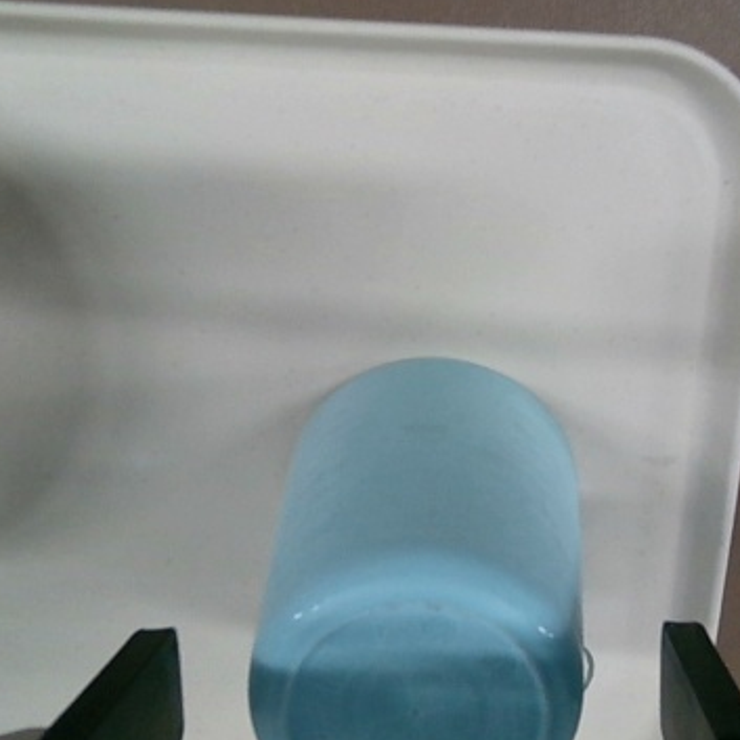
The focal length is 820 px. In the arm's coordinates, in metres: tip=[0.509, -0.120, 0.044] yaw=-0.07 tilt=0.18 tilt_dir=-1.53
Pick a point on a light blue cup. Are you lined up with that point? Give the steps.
Light blue cup: pixel (416, 665)
Spot straight below the gripper: (425, 641)
Gap right in the picture ≈ 0.001 m
Gap up in the picture ≈ 0.020 m (measured parallel to the ground, though from here the point appears below the landing spot)
Picture right, in the arm's axes = (cos(yaw), sin(yaw)) = (cos(-0.07), sin(-0.07)) = (0.998, -0.070)
Picture up, in the arm's axes = (-sin(yaw), cos(yaw)) = (0.070, 0.998)
Move = gap right · picture right + gap up · picture up = 0.001 · (0.998, -0.070) + 0.020 · (0.070, 0.998) = (0.002, 0.020) m
New position = tip + move = (0.509, -0.120) + (0.002, 0.020) = (0.511, -0.100) m
Length of the move = √(0.002² + 0.020²) = 0.02010 m
Lined up (within 0.02 m)? 0.02010 ≥ 0.02, so no
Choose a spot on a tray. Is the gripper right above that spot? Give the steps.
Tray: pixel (191, 219)
Spot straight below the gripper: (425, 641)
Gap right in the picture ≈ -0.054 m
Gap up in the picture ≈ 0.080 m
Picture right, in the arm's axes = (cos(yaw), sin(yaw)) = (cos(-0.07), sin(-0.07)) = (0.998, -0.070)
Picture up, in the arm's axes = (-sin(yaw), cos(yaw)) = (0.070, 0.998)
Move = gap right · picture right + gap up · picture up = -0.054 · (0.998, -0.070) + 0.080 · (0.070, 0.998) = (-0.048, 0.084) m
New position = tip + move = (0.509, -0.120) + (-0.048, 0.084) = (0.461, -0.036) m
Length of the move = √((-0.048)² + 0.084²) = 0.097 m
Lined up (within 0.02 m)? 0.097 ≥ 0.02, so no
